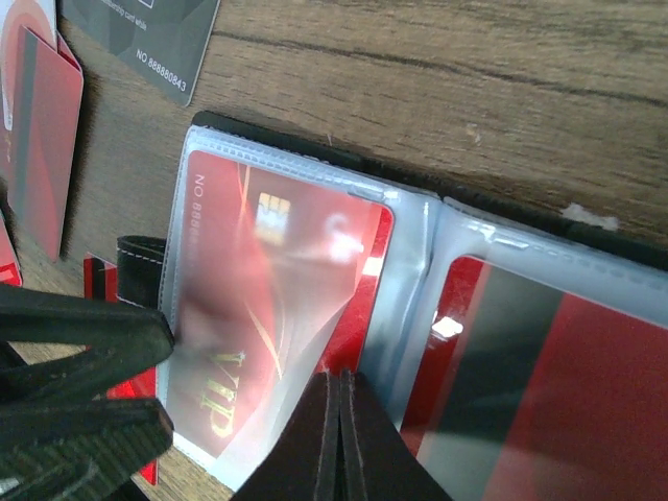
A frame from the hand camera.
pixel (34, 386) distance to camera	11.0 cm
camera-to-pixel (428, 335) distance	7.8 cm
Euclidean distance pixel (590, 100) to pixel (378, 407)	6.3 cm
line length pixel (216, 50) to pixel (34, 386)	10.5 cm
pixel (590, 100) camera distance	6.6 cm
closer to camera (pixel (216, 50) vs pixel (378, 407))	pixel (378, 407)
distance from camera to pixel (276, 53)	10.0 cm
